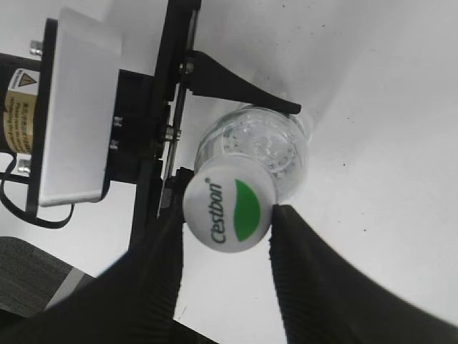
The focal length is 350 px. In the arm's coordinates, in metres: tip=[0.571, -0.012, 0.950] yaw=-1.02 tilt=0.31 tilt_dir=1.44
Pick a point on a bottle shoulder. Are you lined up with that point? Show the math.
Bottle shoulder: at (268, 147)
Where the gripper would land: (227, 232)
Gap right in the picture: about 0.007 m
Gap up in the picture: about 0.018 m
Picture right, in the arm's axes = (cos(yaw), sin(yaw)) = (cos(-1.02), sin(-1.02)) = (0.523, -0.852)
Picture up, in the arm's axes = (-sin(yaw), cos(yaw)) = (0.852, 0.523)
Move = gap right * picture right + gap up * picture up = 0.007 * (0.523, -0.852) + 0.018 * (0.852, 0.523) = (0.019, 0.003) m
New position = tip + move = (0.571, -0.012) + (0.019, 0.003) = (0.590, -0.009) m
Distance to move = sqrt(0.019^2 + 0.003^2) = 0.019 m
Lined up (within 0.02 m)? 0.019 < 0.02, so yes
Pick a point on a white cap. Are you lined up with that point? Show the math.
White cap: at (229, 206)
Where the gripper would land: (227, 232)
Gap right in the picture: about 0.001 m
Gap up in the picture: about 0.012 m
Picture right, in the arm's axes = (cos(yaw), sin(yaw)) = (cos(-1.02), sin(-1.02)) = (0.523, -0.852)
Picture up, in the arm's axes = (-sin(yaw), cos(yaw)) = (0.852, 0.523)
Move = gap right * picture right + gap up * picture up = 0.001 * (0.523, -0.852) + 0.012 * (0.852, 0.523) = (0.011, 0.005) m
New position = tip + move = (0.571, -0.012) + (0.011, 0.005) = (0.582, -0.007) m
Distance to move = sqrt(0.011^2 + 0.005^2) = 0.012 m
Lined up (within 0.02 m)? 0.012 < 0.02, so yes
